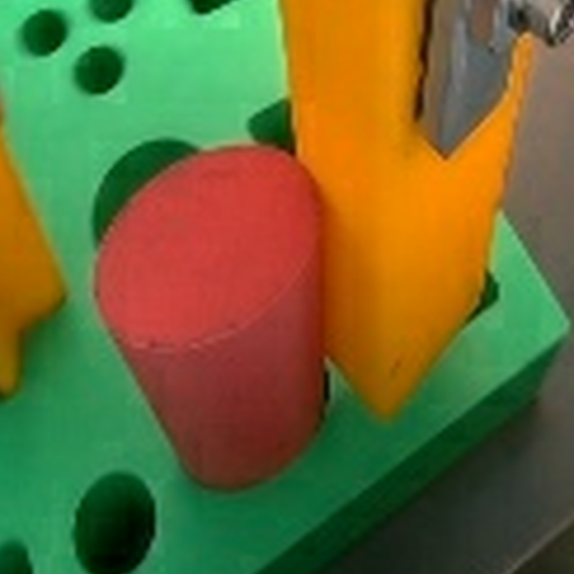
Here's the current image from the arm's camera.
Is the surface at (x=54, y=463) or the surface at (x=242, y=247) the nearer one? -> the surface at (x=242, y=247)
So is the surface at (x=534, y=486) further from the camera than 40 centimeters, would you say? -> no
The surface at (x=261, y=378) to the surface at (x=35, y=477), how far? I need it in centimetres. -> 10.4 centimeters
